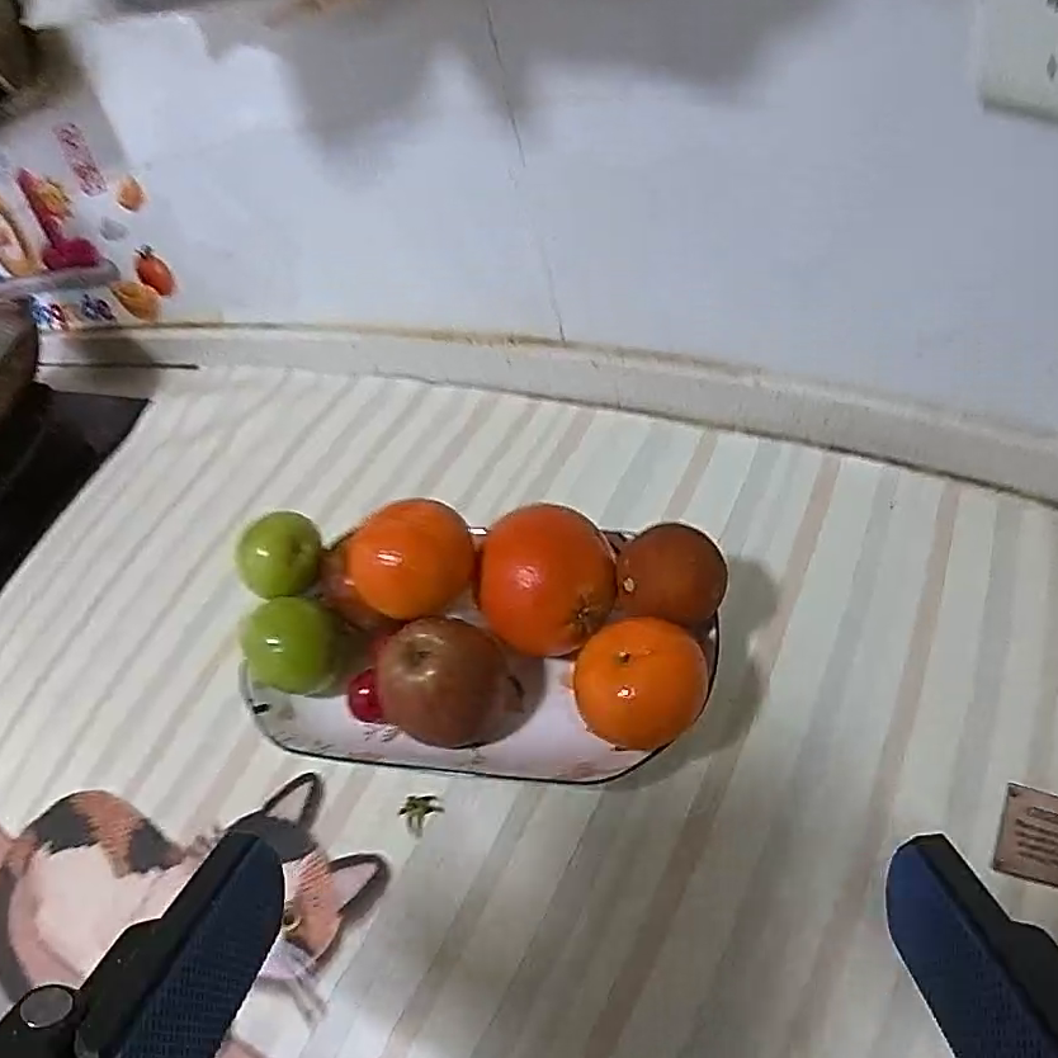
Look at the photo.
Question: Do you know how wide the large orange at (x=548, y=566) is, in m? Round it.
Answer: 0.07 m.

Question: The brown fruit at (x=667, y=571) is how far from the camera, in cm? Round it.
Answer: 36 cm.

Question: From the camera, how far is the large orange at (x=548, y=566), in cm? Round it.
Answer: 37 cm.

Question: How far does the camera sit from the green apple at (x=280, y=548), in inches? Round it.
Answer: 16 in.

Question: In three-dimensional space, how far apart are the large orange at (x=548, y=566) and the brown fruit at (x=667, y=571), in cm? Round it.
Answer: 6 cm.

